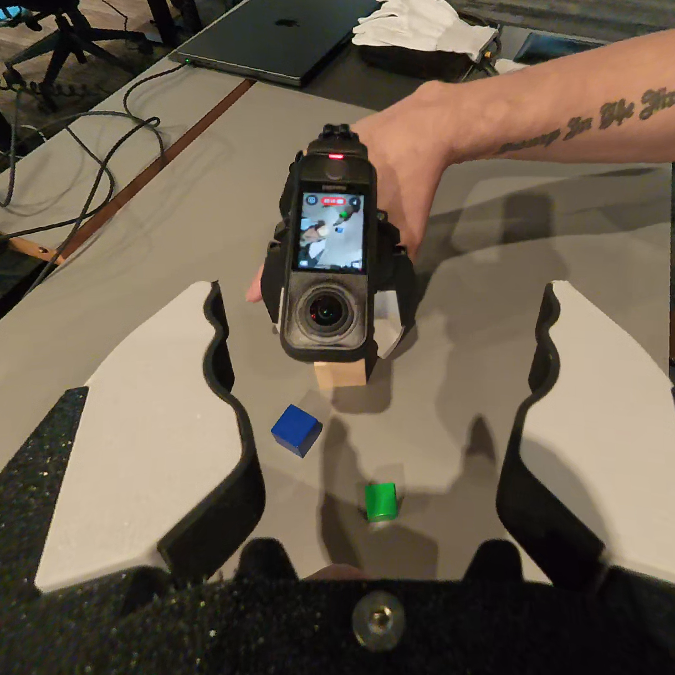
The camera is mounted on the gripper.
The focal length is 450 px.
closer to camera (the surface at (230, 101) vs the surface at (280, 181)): The surface at (280, 181)
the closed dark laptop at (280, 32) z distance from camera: 27.7 inches
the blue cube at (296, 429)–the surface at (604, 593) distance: 11.2 inches
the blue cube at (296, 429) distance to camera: 13.2 inches
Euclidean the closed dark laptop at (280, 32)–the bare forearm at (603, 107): 24.0 inches
